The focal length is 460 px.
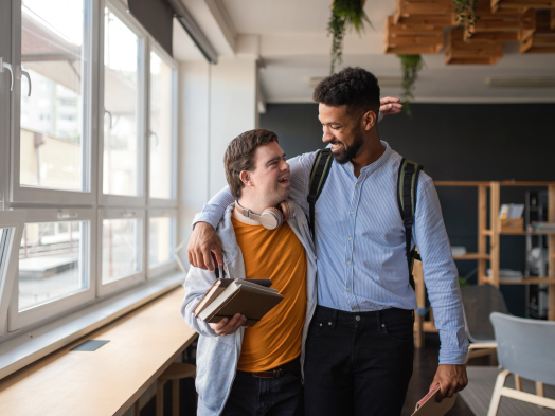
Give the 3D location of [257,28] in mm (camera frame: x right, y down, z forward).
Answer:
(-206, -1900, 4854)

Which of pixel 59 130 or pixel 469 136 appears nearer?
pixel 59 130

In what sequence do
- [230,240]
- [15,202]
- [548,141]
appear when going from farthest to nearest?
1. [548,141]
2. [15,202]
3. [230,240]

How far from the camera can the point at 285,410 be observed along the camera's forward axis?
1.62 m

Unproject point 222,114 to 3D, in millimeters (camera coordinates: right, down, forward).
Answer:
(-611, -1045, 5167)

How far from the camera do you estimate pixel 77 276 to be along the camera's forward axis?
2.94 m

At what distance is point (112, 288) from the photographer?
3.32m

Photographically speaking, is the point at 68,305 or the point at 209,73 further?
the point at 209,73

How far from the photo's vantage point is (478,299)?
4403 mm

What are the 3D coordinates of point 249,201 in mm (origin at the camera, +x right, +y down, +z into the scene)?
(-100, -23, 1638)

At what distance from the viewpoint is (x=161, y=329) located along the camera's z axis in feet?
8.87

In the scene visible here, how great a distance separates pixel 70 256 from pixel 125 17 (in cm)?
193

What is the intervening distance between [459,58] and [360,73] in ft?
12.6

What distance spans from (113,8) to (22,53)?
1.30 meters

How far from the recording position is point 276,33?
5007 mm

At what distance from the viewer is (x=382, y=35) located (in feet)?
16.0

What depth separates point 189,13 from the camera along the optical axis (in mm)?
3927

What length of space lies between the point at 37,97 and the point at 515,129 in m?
6.95

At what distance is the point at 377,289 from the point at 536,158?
6.82 m

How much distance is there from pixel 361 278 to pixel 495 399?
6.43ft

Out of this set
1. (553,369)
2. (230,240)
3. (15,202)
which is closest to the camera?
(230,240)

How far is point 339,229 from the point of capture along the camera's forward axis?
1667 mm
